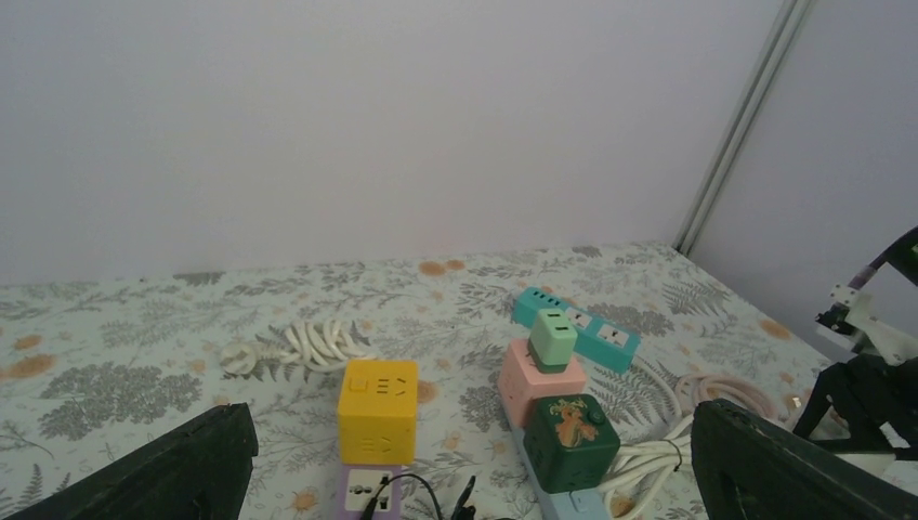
What is the depth value of the dark green block at (x=572, y=443)?
(a) 0.36 m
(b) 0.17 m
a
In the real world, how long is the yellow cube at (x=377, y=401)?
(a) 0.05 m
(b) 0.08 m
(c) 0.20 m
(d) 0.13 m
b
To pick up the yellow cube at (x=377, y=401), how wide is it across?
(a) 0.06 m
(b) 0.02 m
(c) 0.03 m
(d) 0.11 m
a
